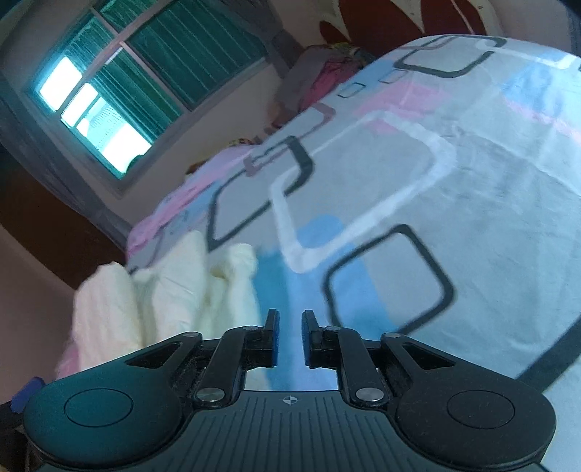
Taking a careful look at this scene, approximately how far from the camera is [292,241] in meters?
0.348

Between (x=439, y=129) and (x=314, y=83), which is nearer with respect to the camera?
(x=439, y=129)

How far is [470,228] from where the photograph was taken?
0.204 meters

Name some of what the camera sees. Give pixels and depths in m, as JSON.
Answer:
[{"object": "bed", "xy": [472, 174], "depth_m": 0.232}]

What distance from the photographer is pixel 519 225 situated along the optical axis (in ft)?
0.560

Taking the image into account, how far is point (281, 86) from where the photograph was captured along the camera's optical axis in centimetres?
156.3

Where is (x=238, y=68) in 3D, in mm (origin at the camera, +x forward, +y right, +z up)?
(1627, -392, 1340)

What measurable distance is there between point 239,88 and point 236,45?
0.350 m

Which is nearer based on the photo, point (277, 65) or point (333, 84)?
point (333, 84)

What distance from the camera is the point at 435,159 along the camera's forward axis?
27.7 cm

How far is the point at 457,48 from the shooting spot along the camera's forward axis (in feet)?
1.322

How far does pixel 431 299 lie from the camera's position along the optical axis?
0.193 metres

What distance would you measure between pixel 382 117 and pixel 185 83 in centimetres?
180.8

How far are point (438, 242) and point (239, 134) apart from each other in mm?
1918

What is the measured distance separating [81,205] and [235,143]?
133.4cm

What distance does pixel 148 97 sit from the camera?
1.574 metres

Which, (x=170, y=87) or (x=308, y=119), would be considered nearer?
(x=308, y=119)

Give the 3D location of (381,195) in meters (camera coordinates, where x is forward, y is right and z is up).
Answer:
(0.299, 0.104, 0.066)
